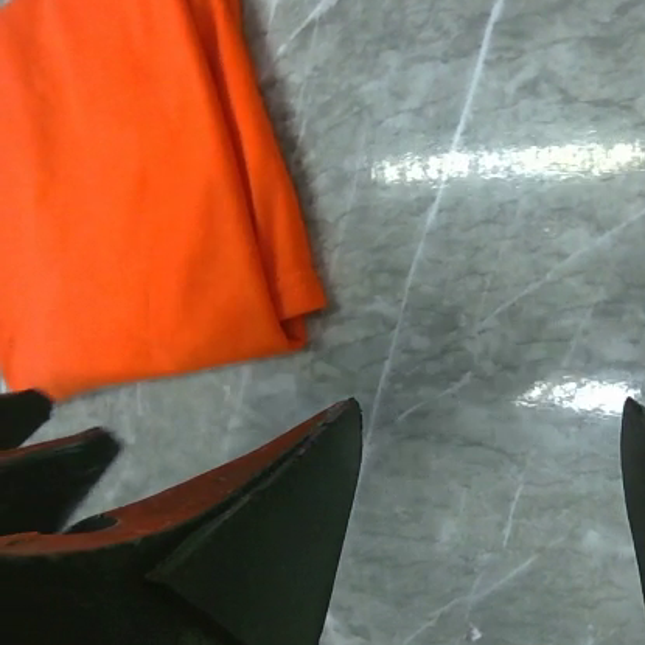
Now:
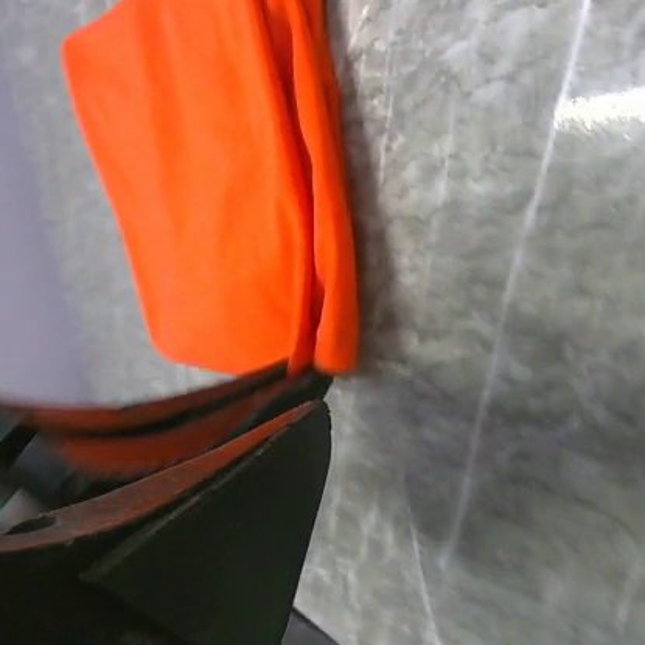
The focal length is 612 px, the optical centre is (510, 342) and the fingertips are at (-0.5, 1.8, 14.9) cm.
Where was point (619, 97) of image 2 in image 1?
[503, 129]
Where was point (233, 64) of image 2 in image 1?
[144, 58]
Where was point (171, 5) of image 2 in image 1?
[62, 14]
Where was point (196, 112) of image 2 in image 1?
[86, 117]
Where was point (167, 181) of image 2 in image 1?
[50, 187]
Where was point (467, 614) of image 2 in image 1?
[361, 577]
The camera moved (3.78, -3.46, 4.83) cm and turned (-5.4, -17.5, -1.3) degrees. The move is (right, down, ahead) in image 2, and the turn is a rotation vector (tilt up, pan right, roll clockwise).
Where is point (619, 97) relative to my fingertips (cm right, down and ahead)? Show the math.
Same point in image 1: (503, 129)
Lens distortion: small
Corrected for the turn = (503, 129) rotated by (5.4, 17.5, 1.3) degrees = (705, 52)
Parallax in x = 705 − 619 = 86 px
Pixels from centre = 705 − 510 = 195 px
Depth = (focal length × move right − pixels from centre × move ahead) ÷ parallax = (612 × 3.78 − 195 × 4.83) ÷ 86 = (2313.36 − 941.85) ÷ 86 = 1371.51 ÷ 86 = 15.9 cm
Right of the camera = (x − centre x) × depth ÷ focal length = (619 − 510) × 15.9 ÷ 612 = 2.8 cm
Down from the camera = (y − centre y) × depth ÷ focal length = (97 − 342) × 15.9 ÷ 612 = -6.4 cm
From the fingertips = (right, down, depth) − fingertips = (2.8, -6.4, 15.9) − (-0.5, 1.8, 14.9) = (3.3, -8.2, 1.0) cm
Would the fingertips close on that exact spot? no
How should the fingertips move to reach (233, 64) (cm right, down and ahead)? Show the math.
Same point in image 1: (144, 58)
Lens distortion: small
Corrected for the turn = (144, 58) rotated by (5.4, 17.5, 1.3) degrees = (360, 18)
Parallax in x = 360 − 233 = 127 px
Pixels from centre = 360 − 510 = -150 px
Depth = (focal length × move right − pixels from centre × move ahead) ÷ parallax = (612 × 3.78 − (-150) × 4.83) ÷ 127 = (2313.36 − (-724.5)) ÷ 127 = 3037.86 ÷ 127 = 23.9 cm
Right of the camera ≈ -10.9 cm
Down from the camera ≈ -11.0 cm
From the fingertips = (right, down, depth) − fingertips = (-10.9, -11.0, 23.9) − (-0.5, 1.8, 14.9) = (-10.4, -12.8, 9.0) cm
Would the fingertips close on that exact spot? no
